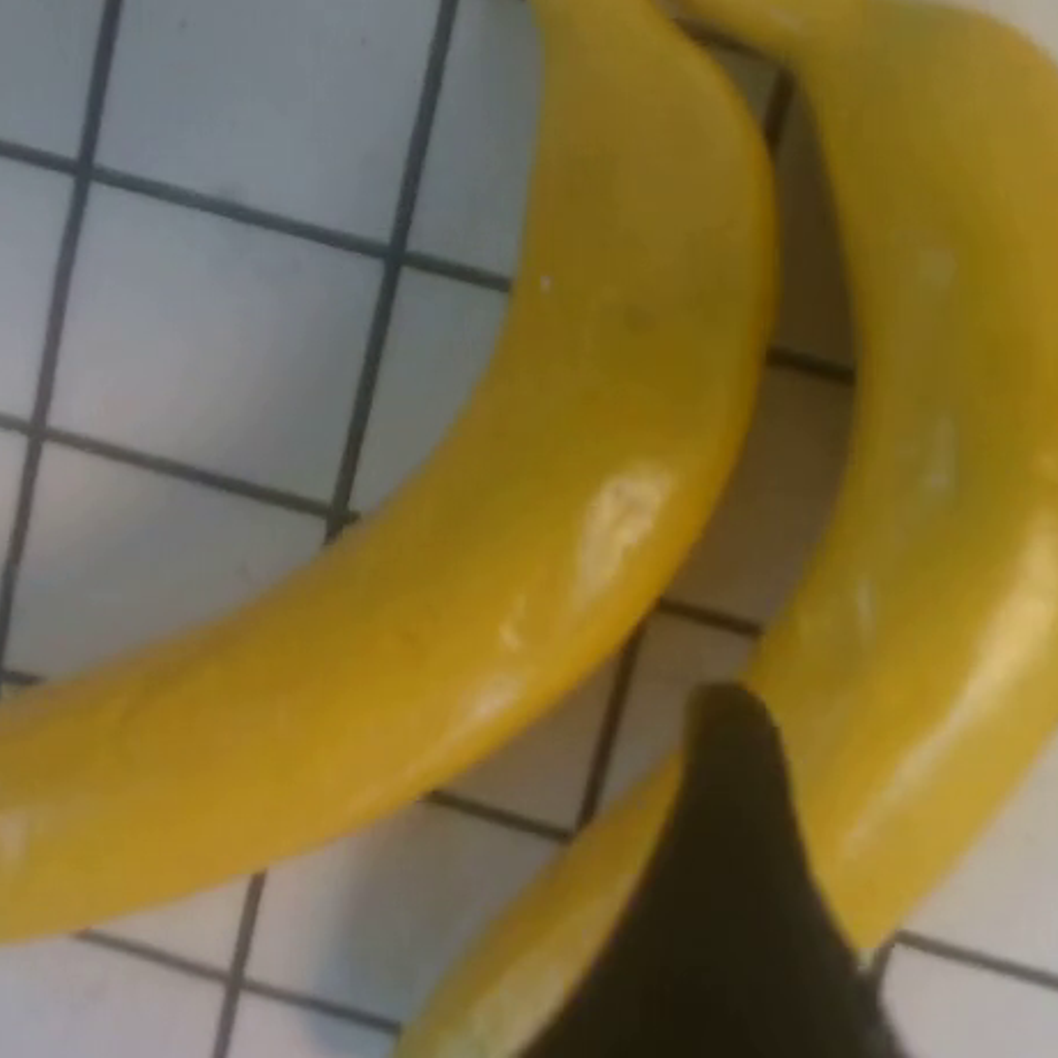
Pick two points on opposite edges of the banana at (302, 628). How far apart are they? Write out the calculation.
Real span ≈ 14.4 cm
Edge pixels: (50, 932), (739, 105)
Apparent span = √((739 - 50)² + (932 - 105)²) = 1076 px
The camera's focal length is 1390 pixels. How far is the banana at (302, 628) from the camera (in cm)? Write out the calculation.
Depth = focal length × real span / apparent span = 1390 × 14.4 / 1076 = 18.6 cm
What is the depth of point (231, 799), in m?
0.181
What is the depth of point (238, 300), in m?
0.208
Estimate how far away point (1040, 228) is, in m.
0.164
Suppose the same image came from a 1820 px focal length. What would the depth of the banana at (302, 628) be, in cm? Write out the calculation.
Depth = focal length × real span / apparent span = 1820 × 14.4 / 1076 = 24.4 cm
